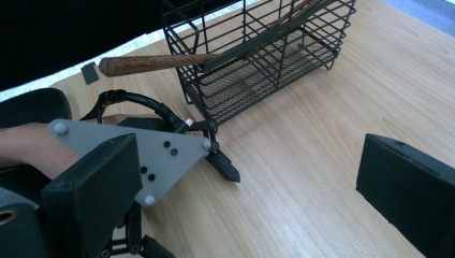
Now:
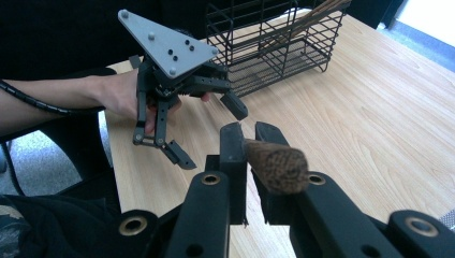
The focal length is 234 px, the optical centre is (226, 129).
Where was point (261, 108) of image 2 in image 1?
[253, 129]
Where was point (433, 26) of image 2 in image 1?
out of view
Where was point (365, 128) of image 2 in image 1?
hidden
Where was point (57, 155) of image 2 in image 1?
hidden
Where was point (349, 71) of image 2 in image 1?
[361, 66]
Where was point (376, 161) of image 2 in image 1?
hidden
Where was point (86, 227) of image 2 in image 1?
out of view
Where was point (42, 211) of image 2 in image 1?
out of view
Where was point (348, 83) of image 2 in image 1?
[361, 83]
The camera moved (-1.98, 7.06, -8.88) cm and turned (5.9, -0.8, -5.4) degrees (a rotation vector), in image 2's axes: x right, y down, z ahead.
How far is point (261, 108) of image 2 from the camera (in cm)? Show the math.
Match in image 1: (253, 129)
Lens distortion: small
Corrected for the turn = (253, 129) rotated by (-5.9, 0.8, 5.4) degrees = (255, 156)
Disparity in y = 156 - 108 = 48 px
Pixels from centre = 156 - 129 = 27 px
Depth = (focal length * move down - pixels from centre * move ahead) / disparity = (234 * 7.06 - 27 * (-8.88)) / 48 = (1652.04 - (-239.76)) / 48 = 1891.8 / 48 = 39.4 cm
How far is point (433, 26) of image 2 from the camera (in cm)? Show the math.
Match in image 1: out of view, so can't triangulate
Depth ~ 148.0 cm
